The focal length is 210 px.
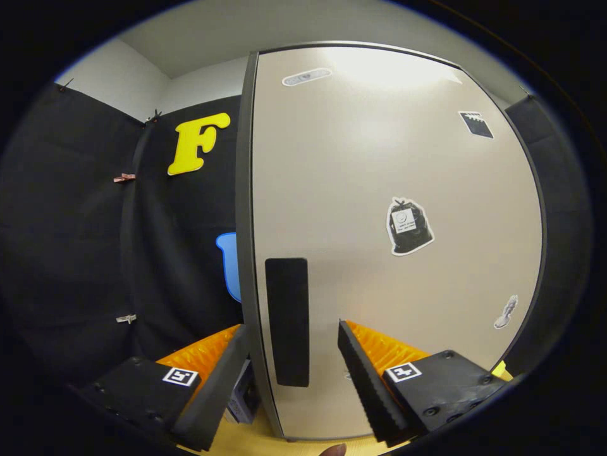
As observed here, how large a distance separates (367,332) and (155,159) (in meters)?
0.90

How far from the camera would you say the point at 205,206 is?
62.2 centimetres

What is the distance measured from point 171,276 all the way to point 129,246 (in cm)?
22.3

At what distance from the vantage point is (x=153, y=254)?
57.7cm

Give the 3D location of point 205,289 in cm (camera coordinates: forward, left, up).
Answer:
(60.2, 33.3, -23.9)

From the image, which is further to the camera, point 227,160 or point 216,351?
point 227,160

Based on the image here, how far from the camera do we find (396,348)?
0.278 ft

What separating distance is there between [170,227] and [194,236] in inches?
4.22

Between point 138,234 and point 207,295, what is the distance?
1.217ft

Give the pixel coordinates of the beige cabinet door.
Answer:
(387, 253)

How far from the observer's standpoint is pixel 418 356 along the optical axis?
0.230 ft

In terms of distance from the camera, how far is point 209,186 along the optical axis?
24.84 inches

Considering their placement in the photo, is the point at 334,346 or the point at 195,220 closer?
the point at 334,346

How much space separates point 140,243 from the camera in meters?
0.56

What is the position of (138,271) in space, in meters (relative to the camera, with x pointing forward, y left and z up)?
(0.552, 0.608, -0.181)

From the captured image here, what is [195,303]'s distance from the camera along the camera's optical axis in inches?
23.25

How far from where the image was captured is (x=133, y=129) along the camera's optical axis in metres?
0.59

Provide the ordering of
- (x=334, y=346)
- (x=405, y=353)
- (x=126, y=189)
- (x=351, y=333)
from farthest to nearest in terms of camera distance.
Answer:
(x=126, y=189) → (x=334, y=346) → (x=351, y=333) → (x=405, y=353)

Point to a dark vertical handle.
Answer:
(287, 320)
